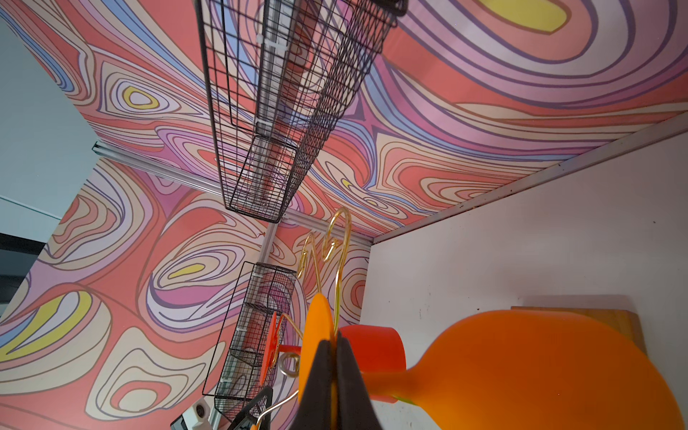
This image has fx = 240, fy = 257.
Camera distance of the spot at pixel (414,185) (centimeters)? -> 55.8 centimeters
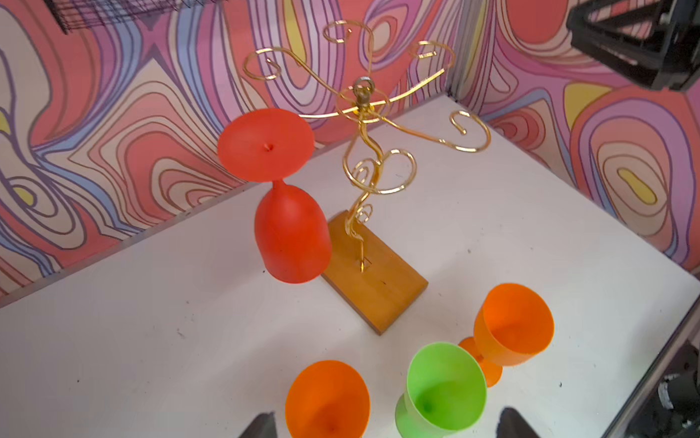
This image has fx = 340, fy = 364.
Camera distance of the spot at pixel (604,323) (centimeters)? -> 53.0 centimeters
